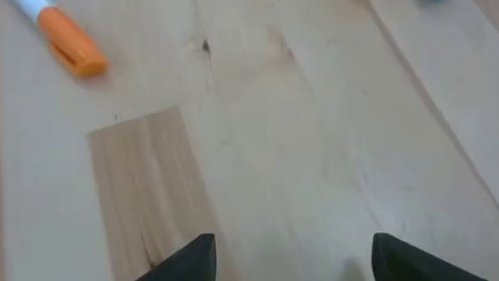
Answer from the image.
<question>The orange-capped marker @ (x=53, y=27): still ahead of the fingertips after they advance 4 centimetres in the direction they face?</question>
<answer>yes</answer>
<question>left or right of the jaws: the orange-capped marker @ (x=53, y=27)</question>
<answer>left</answer>
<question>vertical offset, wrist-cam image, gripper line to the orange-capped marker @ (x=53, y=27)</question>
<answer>6.3 centimetres up</answer>
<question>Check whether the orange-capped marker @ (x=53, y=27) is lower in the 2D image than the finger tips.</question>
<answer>no</answer>
